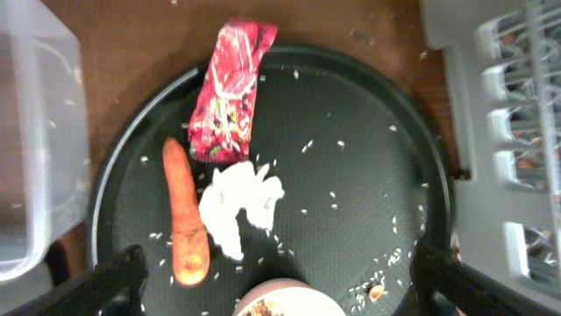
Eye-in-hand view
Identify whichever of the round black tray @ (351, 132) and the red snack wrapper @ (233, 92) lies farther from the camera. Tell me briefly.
I'd go with the round black tray.

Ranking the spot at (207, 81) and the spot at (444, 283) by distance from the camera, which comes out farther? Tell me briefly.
The spot at (207, 81) sits farther back.

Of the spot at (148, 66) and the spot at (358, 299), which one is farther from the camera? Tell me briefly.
The spot at (358, 299) is farther.

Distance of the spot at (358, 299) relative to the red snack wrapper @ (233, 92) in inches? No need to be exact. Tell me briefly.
roughly 10 inches

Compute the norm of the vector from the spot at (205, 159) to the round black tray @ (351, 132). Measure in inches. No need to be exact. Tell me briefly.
About 6 inches, straight-line.

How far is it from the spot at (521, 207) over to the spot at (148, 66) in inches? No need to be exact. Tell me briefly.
Around 14 inches.

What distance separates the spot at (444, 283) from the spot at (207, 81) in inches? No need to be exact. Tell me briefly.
About 9 inches.

